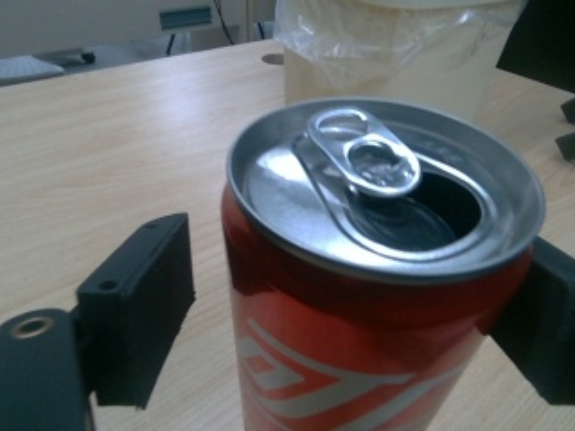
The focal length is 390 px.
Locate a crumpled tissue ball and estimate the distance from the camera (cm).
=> I don't see the crumpled tissue ball anywhere in the frame.
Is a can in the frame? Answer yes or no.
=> yes
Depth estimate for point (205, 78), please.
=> 48.5 centimeters
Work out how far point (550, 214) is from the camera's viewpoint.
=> 30.4 centimeters
